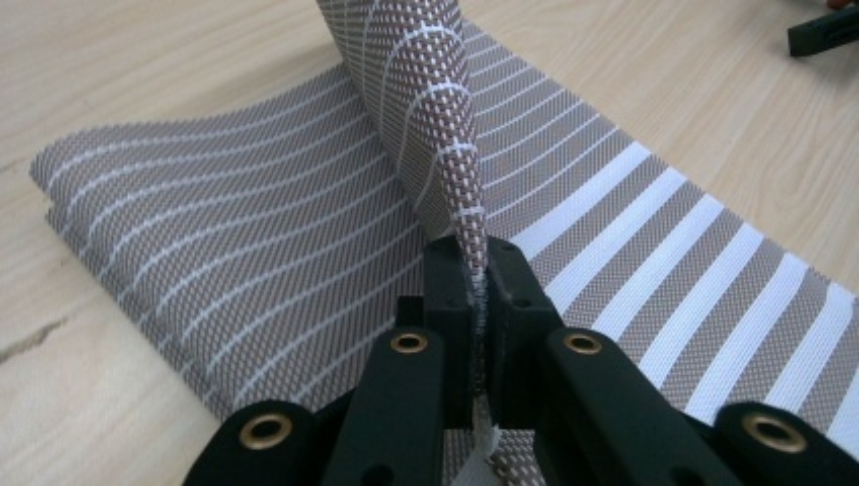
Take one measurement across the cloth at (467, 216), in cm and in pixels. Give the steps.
True size ≈ 31.3 cm
Endpoints: (46, 191), (759, 234)
Size in the image = √((759 − 46)² + (234 − 191)²) = 714 px
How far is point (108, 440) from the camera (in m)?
0.143
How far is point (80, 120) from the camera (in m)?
0.207
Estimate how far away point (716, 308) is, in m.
0.196
